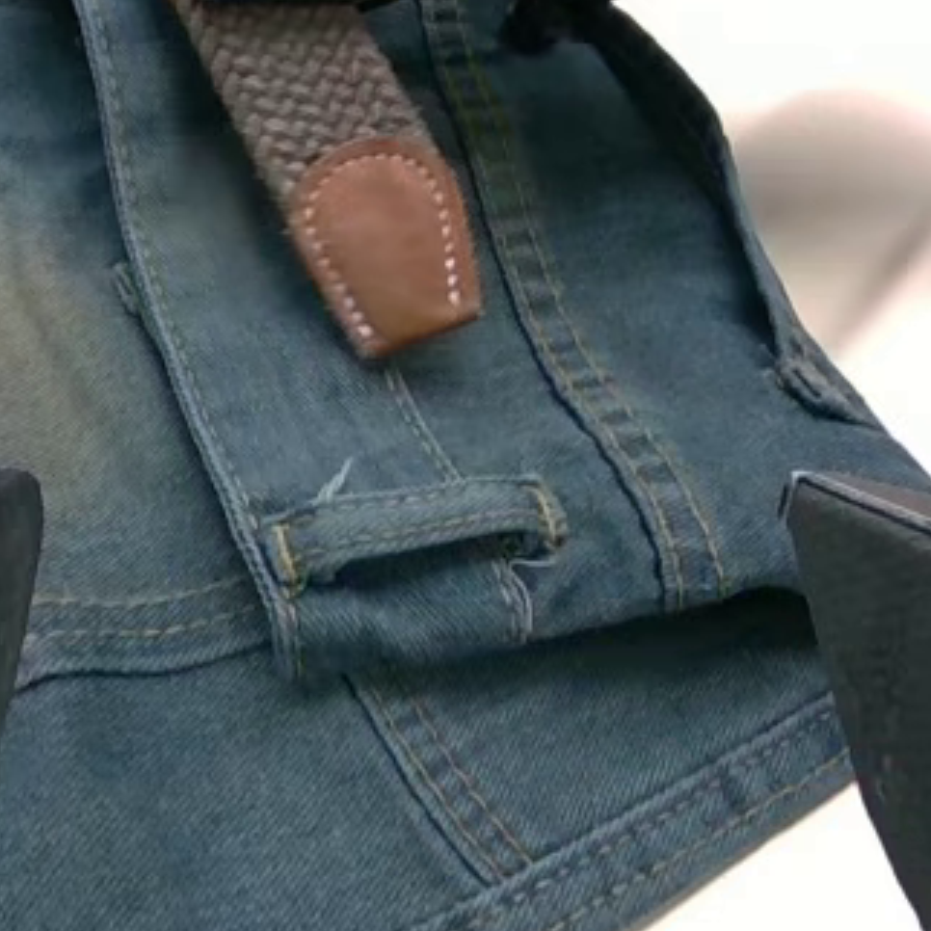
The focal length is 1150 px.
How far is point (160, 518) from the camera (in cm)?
19.7
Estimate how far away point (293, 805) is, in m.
0.172
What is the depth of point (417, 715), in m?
0.183
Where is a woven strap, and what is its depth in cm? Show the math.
Pixel: (348, 163)
Edge pixels: (233, 119), (372, 43)
Size in the image = sqrt((372 - 233)^2 + (119 - 43)^2) = 158 px
Physical size: about 3.1 cm
Distance = focal length * physical size / size in the image = 1150 * 3.1 / 158 = 22.6 cm
